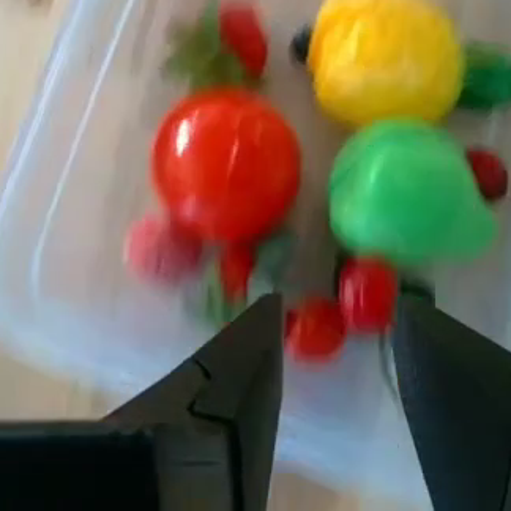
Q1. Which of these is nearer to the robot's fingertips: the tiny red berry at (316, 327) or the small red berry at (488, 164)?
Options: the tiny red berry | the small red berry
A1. the tiny red berry

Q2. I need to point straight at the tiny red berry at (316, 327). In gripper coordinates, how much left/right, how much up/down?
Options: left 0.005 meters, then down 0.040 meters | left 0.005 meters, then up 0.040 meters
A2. left 0.005 meters, then down 0.040 meters

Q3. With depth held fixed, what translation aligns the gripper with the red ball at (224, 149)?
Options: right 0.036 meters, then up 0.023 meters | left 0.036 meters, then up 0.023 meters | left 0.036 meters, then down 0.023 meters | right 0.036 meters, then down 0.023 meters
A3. left 0.036 meters, then up 0.023 meters

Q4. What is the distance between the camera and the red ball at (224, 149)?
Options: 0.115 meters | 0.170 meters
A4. 0.170 meters

